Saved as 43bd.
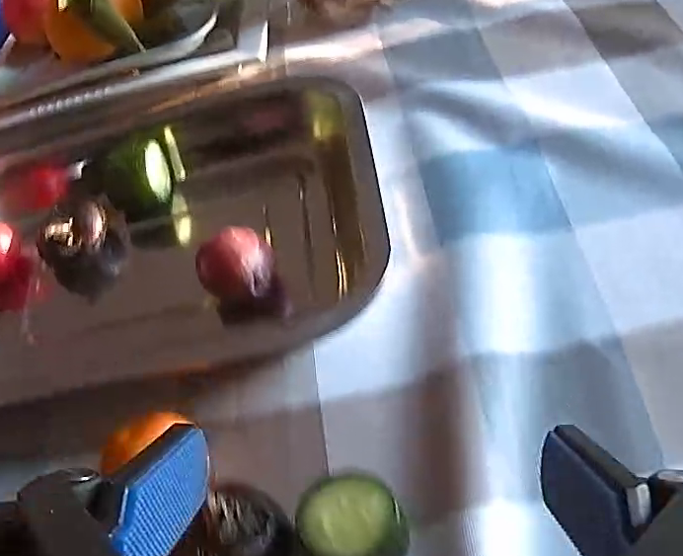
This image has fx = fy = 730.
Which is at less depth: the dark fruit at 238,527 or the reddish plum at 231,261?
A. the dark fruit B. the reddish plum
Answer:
A
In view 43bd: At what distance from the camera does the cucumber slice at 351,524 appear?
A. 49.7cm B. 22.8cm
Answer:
B
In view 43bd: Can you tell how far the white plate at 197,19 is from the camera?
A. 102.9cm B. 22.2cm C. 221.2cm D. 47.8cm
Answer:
D
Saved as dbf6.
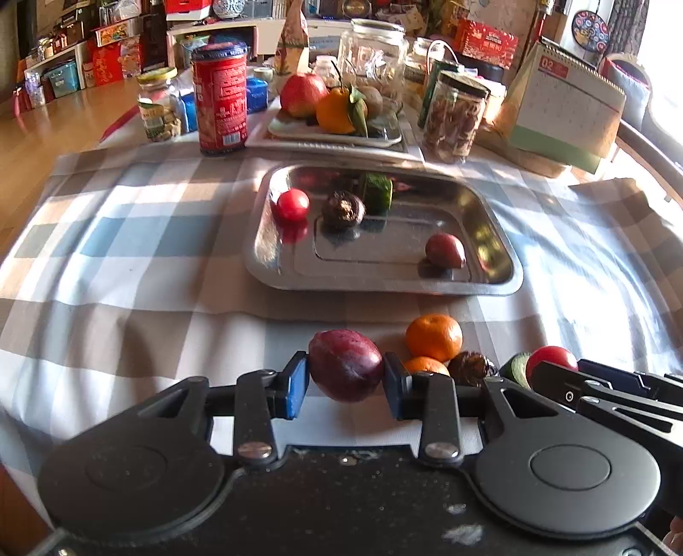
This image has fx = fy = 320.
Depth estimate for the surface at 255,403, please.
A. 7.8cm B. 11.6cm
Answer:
A
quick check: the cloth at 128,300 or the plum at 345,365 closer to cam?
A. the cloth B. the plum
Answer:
B
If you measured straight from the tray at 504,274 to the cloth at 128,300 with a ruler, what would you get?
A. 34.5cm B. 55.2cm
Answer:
A
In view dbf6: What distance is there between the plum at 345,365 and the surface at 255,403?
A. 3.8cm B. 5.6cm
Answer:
B
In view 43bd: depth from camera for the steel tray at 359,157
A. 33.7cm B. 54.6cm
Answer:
A
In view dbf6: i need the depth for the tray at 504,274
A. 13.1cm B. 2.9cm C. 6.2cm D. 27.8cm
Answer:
D
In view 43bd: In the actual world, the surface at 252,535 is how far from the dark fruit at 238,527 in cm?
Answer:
0.5cm
